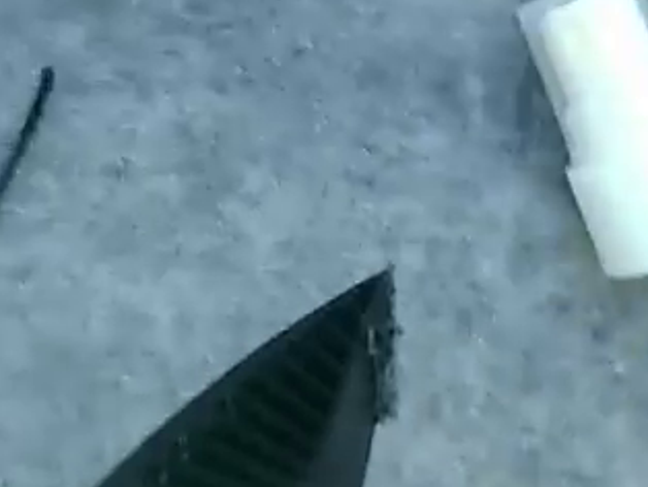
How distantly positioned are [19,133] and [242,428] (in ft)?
0.271

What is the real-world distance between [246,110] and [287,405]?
6.0 cm

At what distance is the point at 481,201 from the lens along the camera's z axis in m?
0.146

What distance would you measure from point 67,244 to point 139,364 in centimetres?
2.4

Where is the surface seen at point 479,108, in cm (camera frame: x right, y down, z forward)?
(2.4, -2.1, 14.2)

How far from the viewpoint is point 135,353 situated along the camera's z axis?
17.0 centimetres

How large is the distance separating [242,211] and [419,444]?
0.163ft

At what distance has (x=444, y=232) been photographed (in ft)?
0.491

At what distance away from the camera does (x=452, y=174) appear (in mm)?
147

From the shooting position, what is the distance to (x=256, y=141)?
15.4cm

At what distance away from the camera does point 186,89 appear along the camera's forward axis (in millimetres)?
154

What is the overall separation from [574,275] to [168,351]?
2.81 inches

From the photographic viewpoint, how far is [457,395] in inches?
6.18

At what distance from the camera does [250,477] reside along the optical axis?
3.83 inches

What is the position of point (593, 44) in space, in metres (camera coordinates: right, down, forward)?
(0.039, -0.029, 0.129)

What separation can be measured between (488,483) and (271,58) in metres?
0.080

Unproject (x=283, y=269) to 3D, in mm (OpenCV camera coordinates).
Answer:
(-7, 4, 159)

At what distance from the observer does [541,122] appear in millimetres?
140
